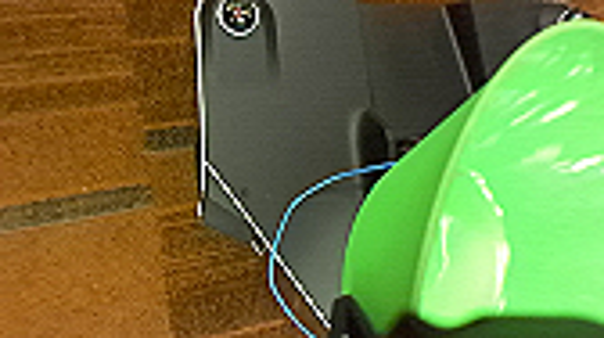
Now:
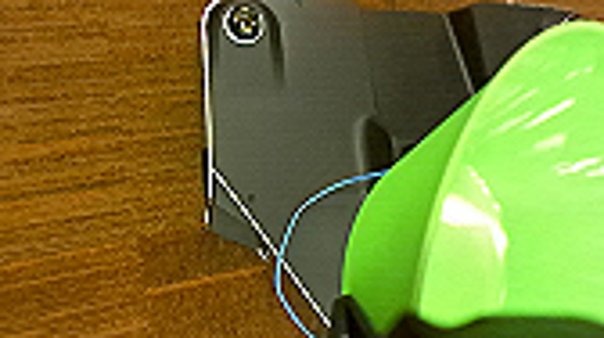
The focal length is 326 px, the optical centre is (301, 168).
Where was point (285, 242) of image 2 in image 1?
[278, 235]
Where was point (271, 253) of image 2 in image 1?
[264, 246]
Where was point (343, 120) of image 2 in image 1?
[338, 113]
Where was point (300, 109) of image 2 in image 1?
[294, 102]
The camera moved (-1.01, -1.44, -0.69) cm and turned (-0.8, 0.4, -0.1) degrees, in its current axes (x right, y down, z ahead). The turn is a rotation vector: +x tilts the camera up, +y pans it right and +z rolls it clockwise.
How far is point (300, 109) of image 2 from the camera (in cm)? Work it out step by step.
In image 1: (294, 102)
Lens distortion: small
Without the rotation = (294, 102) rotated by (0.8, -0.4, 0.1) degrees = (292, 97)
Disparity in y = 97 - 109 = -12 px
Pixels from centre = 97 - 168 = -71 px
Depth = (focal length * move down - pixels from centre * move ahead) / disparity = (326 * (-1.44) - (-71) * (-0.69)) / (-12) = (-469.44 - 48.99) / (-12) = -518.43 / (-12) = 43.2 cm
